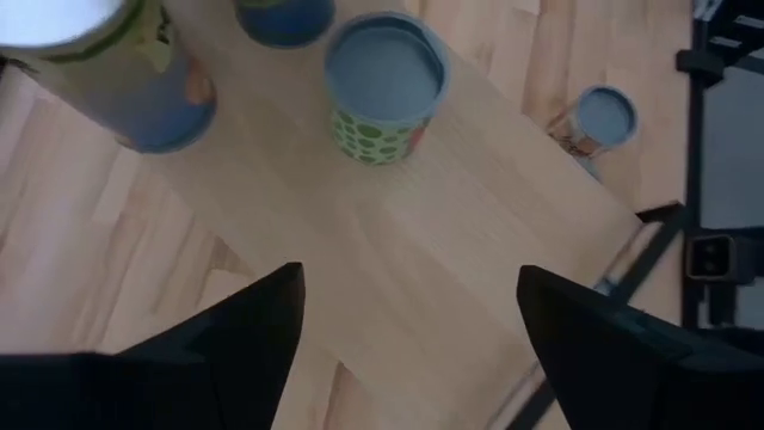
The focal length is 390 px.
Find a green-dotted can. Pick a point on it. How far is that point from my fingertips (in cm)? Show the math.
Where the fingertips would meet: pixel (420, 286), depth ≈ 11.0 cm
Green-dotted can: pixel (386, 55), depth ≈ 20.0 cm
Ahead = object depth - fingertip depth = 20.0 - 11.0 = 9.0 cm
Right of the fingertips ≈ -0.9 cm
Down from the fingertips ≈ -10.3 cm
Straight-line distance = √(ahead² + right² + down²) = √(9.0² + (-0.9)² + (-10.3)²) = 13.7 cm
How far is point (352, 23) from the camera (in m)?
0.192
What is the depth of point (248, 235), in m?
0.225
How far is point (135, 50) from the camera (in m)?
0.156
